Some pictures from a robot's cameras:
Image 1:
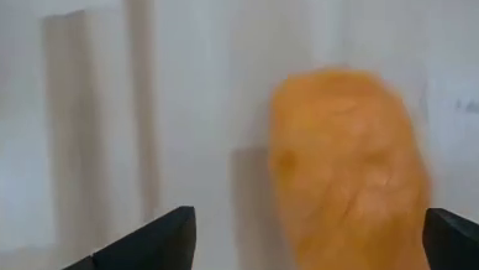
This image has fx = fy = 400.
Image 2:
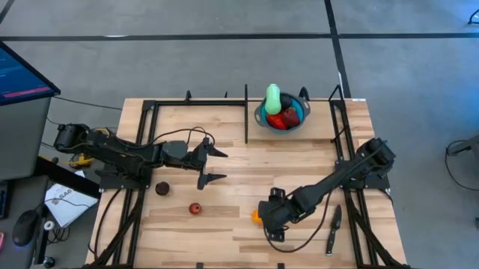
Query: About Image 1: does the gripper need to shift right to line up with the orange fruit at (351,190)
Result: yes
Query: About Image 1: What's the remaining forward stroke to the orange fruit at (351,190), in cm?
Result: approx. 2 cm
